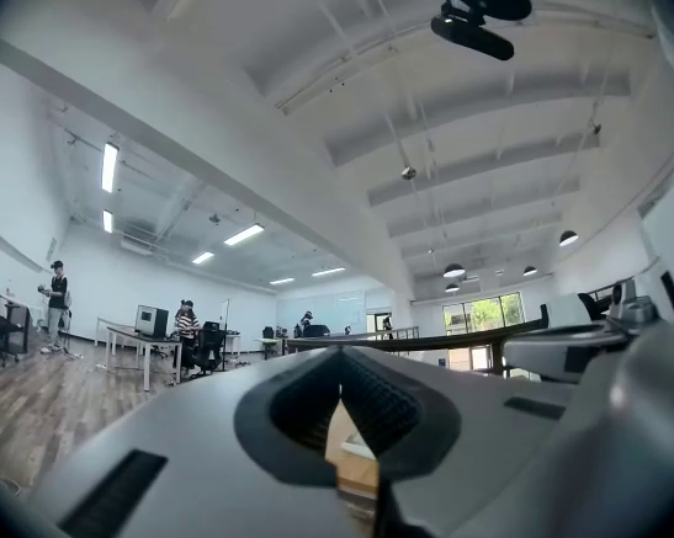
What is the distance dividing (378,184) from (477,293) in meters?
5.146

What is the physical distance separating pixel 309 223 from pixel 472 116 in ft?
8.682

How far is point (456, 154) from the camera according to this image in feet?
8.567

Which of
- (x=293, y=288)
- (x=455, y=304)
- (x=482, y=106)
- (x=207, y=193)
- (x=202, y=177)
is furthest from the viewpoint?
(x=293, y=288)

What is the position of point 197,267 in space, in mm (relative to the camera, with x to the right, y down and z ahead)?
(-4547, 28, 5216)

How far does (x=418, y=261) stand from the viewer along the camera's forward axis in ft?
20.698

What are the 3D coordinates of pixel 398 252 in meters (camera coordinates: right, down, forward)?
(2.029, -0.512, 5.899)

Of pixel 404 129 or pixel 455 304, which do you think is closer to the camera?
pixel 404 129

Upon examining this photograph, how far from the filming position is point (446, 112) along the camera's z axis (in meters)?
1.820

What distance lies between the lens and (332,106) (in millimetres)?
1883

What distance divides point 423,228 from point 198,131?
16.387 feet

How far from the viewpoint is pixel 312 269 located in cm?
699.9

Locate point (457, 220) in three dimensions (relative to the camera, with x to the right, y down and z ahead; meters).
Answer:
(3.081, -1.181, 4.127)

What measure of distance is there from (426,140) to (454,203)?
2184 mm

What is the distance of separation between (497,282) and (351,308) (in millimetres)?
5177

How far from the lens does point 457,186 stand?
3367 millimetres

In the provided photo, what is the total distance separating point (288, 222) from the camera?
6.085ft

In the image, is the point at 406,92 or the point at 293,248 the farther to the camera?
the point at 293,248

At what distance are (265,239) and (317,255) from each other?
1.959 m

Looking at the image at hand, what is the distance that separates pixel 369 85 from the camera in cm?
160.9

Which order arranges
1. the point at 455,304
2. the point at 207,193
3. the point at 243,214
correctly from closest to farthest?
the point at 207,193 < the point at 243,214 < the point at 455,304

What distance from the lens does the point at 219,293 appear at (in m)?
5.772

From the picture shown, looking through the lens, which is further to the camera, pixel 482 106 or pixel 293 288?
pixel 293 288
